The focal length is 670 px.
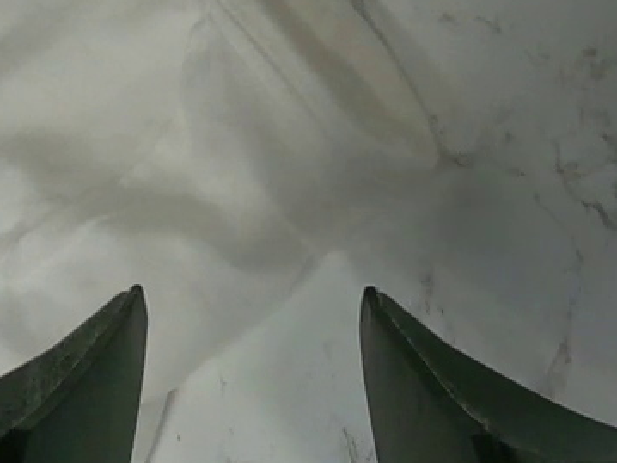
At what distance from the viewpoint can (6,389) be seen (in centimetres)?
9.0

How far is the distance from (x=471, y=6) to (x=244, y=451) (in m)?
0.142

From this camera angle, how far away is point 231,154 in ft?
0.596

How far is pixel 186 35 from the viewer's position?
18.5cm

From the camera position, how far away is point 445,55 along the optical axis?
156 millimetres

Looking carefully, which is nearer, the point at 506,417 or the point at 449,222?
the point at 506,417

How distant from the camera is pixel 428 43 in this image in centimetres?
15.8

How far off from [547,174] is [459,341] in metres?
0.043

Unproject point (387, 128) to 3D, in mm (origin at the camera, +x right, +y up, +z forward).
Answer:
(19, 25, 166)

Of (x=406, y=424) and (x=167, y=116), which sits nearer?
(x=406, y=424)

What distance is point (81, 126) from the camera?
0.679ft

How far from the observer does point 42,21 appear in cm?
21.1

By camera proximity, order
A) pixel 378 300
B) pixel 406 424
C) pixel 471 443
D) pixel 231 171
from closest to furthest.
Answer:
pixel 471 443 → pixel 406 424 → pixel 378 300 → pixel 231 171

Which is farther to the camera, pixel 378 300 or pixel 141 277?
pixel 141 277

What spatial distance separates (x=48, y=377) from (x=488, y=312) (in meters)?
0.098

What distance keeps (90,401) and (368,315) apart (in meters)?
0.065

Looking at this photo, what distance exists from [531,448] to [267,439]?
0.142 metres

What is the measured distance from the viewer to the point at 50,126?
0.211 meters

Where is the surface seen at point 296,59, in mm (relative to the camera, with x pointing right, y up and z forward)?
(-3, 44, 170)

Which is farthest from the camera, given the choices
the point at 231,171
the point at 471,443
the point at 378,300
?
the point at 231,171

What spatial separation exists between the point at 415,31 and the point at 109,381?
0.106 meters

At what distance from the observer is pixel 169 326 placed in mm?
197

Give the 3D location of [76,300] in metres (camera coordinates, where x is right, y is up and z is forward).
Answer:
(-0.073, -0.022, 0.208)
